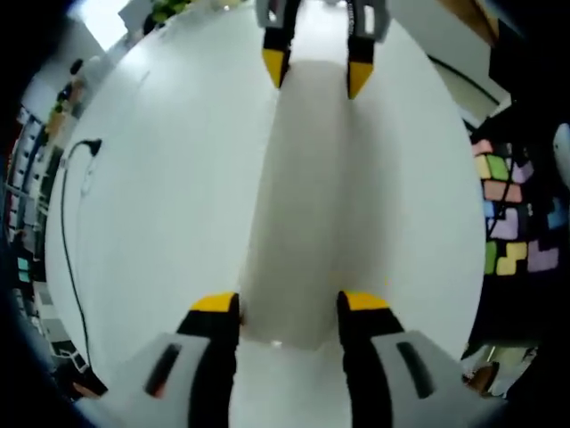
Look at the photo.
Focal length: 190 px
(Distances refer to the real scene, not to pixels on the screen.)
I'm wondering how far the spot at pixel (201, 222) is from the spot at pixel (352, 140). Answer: 14.1 cm
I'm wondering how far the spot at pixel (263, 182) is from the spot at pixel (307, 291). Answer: 6.8 cm
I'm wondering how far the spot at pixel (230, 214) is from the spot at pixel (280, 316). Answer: 8.4 cm
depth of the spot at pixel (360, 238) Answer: 12.5 cm
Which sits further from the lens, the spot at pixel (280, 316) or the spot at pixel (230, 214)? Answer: The spot at pixel (230, 214)
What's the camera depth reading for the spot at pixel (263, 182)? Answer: 11.2 cm
